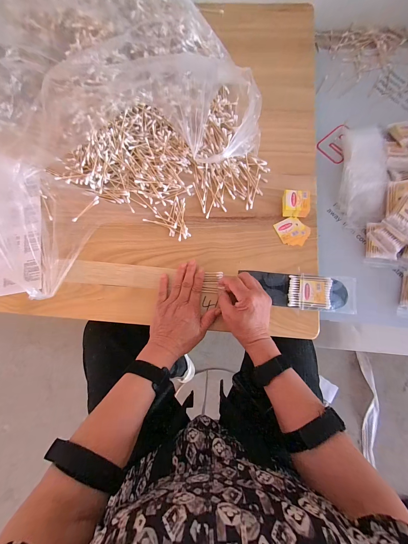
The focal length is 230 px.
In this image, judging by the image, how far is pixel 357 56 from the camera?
57.1 cm

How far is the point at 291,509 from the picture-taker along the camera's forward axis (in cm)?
18.4

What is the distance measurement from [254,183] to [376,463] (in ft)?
3.369

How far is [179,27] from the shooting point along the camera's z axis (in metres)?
0.459

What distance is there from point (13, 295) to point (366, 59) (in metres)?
0.963

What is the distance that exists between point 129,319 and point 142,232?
0.166m

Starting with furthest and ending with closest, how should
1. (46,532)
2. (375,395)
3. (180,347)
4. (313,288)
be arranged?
(375,395), (313,288), (180,347), (46,532)

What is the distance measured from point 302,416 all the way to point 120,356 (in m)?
0.349

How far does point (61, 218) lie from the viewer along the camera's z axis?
1.506 feet

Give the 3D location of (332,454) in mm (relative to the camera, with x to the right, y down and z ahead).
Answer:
(140, 200, 252)

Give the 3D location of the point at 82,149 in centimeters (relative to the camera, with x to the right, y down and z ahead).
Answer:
(-24.2, -24.5, 46.0)

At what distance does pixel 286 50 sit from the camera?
51.7 centimetres

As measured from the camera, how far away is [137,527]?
0.164m

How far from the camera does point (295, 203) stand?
42.9cm

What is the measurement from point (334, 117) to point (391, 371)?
86.7cm

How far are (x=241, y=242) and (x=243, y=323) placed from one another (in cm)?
16.1

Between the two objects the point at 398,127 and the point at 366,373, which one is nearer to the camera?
the point at 398,127

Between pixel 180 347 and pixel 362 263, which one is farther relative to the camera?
pixel 362 263

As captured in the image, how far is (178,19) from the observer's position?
454 millimetres

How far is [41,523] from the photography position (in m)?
0.207

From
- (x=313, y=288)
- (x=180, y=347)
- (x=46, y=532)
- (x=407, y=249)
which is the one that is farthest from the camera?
(x=407, y=249)

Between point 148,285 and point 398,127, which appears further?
point 398,127

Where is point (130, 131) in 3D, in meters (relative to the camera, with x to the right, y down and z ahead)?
(-0.149, -0.285, 0.467)
